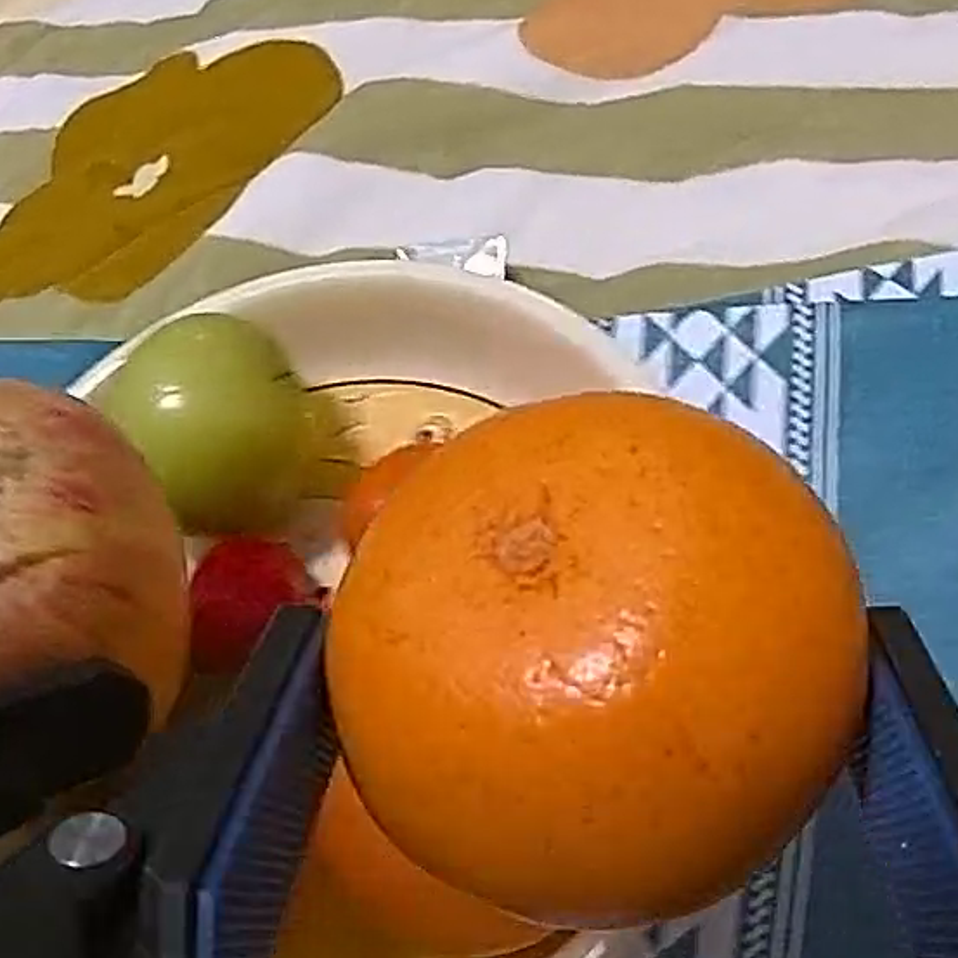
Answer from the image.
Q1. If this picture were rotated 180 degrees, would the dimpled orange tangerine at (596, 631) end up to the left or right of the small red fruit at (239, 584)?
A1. left

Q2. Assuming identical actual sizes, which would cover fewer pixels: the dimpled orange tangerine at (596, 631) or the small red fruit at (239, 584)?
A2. the small red fruit

